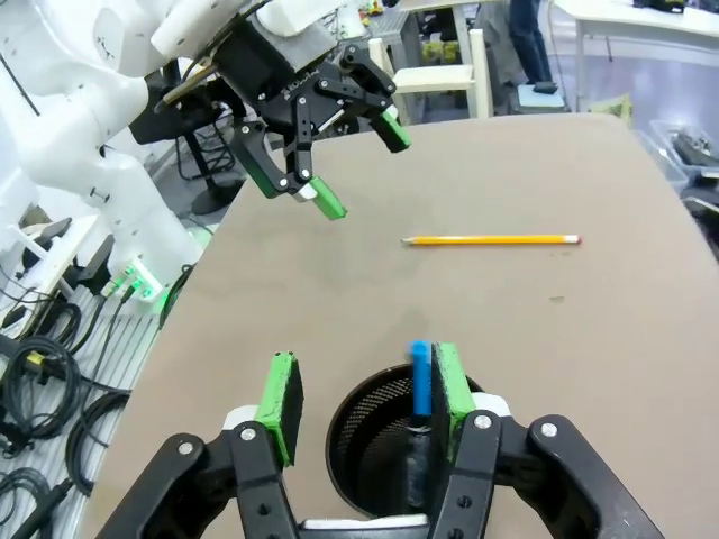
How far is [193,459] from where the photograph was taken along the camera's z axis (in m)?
0.090

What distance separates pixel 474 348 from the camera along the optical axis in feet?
1.022

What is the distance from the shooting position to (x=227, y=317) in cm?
40.5

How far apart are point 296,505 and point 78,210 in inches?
97.27

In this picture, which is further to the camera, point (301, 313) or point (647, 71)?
point (647, 71)

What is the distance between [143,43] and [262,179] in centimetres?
17.5

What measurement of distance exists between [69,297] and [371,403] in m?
0.894

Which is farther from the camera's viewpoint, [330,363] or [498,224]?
[498,224]

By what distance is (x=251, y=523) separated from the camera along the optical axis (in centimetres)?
7.2

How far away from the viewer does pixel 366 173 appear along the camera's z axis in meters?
0.537

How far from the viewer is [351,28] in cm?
180.1

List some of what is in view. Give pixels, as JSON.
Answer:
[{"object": "blue pen", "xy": [421, 376]}]

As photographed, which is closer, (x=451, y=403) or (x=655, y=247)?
(x=451, y=403)

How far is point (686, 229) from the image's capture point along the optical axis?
331mm

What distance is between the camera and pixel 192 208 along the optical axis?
2.405 m

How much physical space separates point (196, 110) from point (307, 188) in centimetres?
219.9

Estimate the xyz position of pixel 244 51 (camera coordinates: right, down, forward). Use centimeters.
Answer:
(-8.3, -16.2, 24.9)

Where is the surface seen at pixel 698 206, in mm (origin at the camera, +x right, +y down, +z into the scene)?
(1539, -333, 1378)
